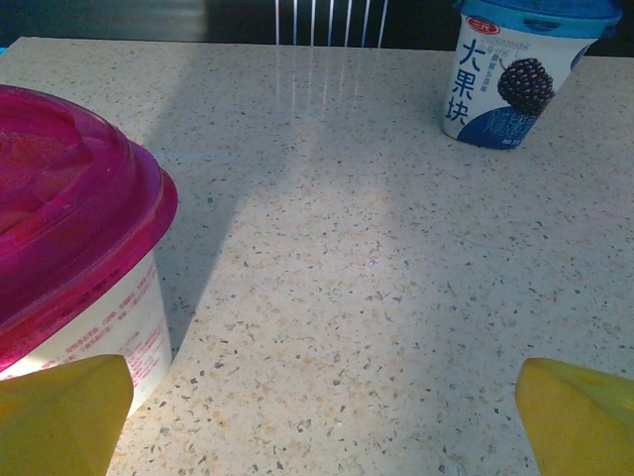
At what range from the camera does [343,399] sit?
167 mm

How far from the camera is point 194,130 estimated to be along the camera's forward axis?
29.7cm

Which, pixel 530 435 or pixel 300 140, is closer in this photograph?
pixel 530 435

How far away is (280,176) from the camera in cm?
26.5

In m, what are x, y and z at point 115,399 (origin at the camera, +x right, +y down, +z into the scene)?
(-0.048, 0.038, 0.090)

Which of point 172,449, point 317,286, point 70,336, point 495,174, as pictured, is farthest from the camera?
point 495,174

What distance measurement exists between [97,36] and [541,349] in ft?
1.580

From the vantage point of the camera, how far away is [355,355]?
0.592 feet

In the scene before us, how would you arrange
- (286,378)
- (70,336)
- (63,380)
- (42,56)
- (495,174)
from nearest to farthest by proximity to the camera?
1. (63,380)
2. (70,336)
3. (286,378)
4. (495,174)
5. (42,56)

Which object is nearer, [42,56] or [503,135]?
[503,135]

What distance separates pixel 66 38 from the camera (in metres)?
0.400

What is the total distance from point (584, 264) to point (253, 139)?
0.774 feet

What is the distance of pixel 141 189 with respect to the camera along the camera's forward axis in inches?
4.15

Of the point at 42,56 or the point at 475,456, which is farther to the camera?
the point at 42,56

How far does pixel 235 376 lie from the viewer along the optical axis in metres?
0.171

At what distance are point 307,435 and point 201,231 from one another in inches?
5.03

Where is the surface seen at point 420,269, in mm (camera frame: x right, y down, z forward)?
(58, 18, 217)

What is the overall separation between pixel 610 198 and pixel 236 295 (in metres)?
0.265

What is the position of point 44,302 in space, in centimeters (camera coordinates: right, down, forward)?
(-5.9, 1.4, 8.2)

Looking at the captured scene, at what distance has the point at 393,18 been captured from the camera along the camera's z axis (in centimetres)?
40.4

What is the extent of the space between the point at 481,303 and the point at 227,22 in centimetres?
37.0

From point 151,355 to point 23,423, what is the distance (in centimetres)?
8.5

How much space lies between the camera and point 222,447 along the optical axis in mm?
151
